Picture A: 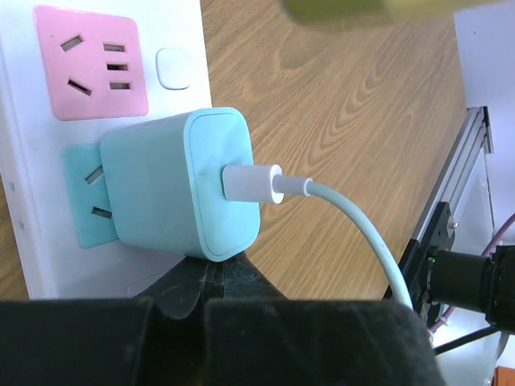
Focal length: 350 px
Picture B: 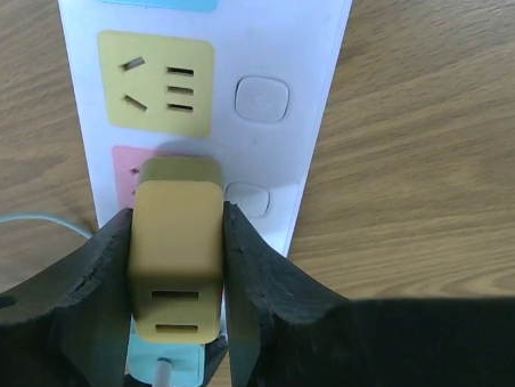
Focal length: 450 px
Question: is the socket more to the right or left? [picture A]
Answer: left

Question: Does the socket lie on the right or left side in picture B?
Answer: left

